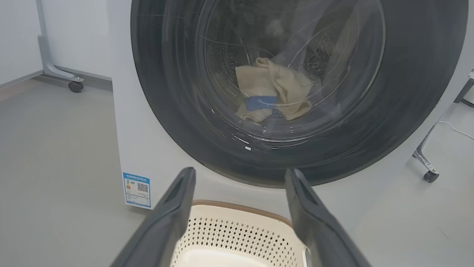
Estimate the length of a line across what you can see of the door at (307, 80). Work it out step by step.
True size ≈ 47.7 cm
Edges: (138, 80), (450, 80)
Size in pixels = 450 - 138 = 312 px
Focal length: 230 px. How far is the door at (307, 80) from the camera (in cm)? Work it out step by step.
Depth = focal length · true size / size in pixels = 230 · 47.7 / 312 = 35.2 cm
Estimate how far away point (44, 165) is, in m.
0.713
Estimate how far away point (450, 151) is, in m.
1.511
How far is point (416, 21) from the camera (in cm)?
31.1
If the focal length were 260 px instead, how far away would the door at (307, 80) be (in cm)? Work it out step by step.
Depth = focal length · true size / size in pixels = 260 · 47.7 / 312 = 39.8 cm
